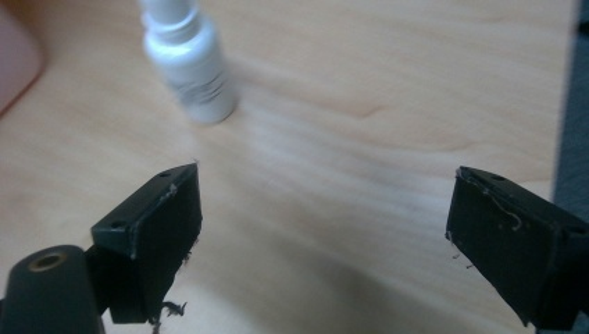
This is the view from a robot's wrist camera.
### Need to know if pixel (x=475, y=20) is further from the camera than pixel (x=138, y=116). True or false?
True

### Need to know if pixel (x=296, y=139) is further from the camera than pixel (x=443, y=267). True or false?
True

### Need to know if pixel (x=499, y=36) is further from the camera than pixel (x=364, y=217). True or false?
True

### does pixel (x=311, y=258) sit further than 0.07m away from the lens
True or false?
True

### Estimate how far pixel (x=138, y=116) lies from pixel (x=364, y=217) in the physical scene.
Approx. 0.14m

